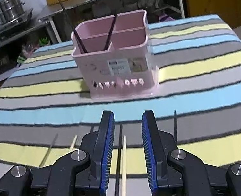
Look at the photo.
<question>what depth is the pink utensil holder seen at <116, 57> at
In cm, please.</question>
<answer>Roughly 33.9 centimeters</answer>
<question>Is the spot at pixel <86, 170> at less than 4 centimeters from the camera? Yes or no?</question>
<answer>No</answer>
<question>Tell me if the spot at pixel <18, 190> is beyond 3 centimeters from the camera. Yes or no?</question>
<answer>Yes</answer>
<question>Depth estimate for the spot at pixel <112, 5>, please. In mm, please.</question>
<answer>Roughly 1614 millimeters</answer>
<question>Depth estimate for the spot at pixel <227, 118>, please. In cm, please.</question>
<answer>Roughly 27.7 centimeters</answer>
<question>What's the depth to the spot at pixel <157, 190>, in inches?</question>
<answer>Roughly 2.8 inches</answer>
